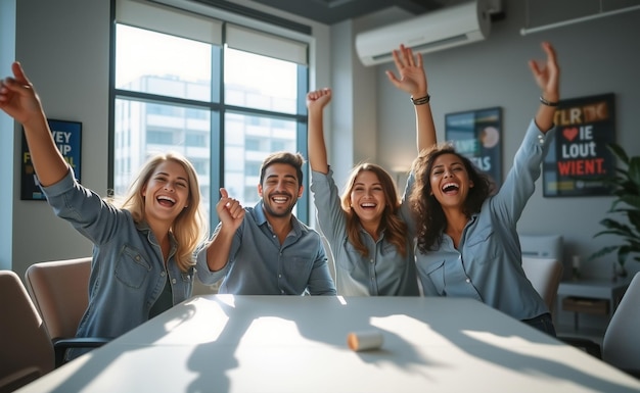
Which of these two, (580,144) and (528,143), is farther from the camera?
(580,144)

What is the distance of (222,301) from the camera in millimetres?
1648

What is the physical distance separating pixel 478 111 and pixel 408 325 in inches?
168

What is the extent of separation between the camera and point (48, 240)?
12.3 feet

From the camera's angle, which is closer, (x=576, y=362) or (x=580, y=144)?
(x=576, y=362)

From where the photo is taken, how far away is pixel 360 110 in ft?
19.1

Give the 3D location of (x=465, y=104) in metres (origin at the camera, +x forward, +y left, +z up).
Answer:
(5.27, -1.54, 0.97)

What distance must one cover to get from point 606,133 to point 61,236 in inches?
181

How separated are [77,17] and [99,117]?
2.62ft

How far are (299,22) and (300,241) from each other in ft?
13.2

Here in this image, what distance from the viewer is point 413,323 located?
1.31m

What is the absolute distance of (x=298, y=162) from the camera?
7.44ft

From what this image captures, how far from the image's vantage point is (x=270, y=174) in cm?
219

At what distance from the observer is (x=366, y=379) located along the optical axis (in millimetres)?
861

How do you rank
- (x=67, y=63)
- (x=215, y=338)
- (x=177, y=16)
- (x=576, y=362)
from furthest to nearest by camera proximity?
(x=177, y=16) > (x=67, y=63) > (x=215, y=338) > (x=576, y=362)

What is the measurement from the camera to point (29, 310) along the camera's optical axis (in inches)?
59.9

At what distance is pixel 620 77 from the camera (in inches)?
170

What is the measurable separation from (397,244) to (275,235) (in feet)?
1.73

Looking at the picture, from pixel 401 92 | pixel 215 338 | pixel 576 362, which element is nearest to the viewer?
pixel 576 362

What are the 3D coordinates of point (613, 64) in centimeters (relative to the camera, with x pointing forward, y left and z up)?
(435, -257, 115)

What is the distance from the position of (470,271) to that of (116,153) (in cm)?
349

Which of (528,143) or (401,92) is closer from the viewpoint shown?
(528,143)

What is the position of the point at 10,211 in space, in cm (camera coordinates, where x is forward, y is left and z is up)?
(362, 225, -11)
